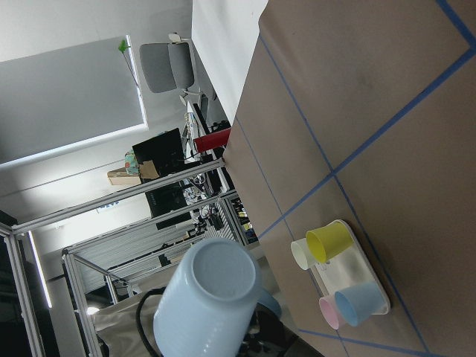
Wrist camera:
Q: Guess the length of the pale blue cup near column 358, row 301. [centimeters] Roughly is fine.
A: approx. 10 centimeters
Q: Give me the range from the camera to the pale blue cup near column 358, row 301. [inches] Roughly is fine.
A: approx. 28 inches
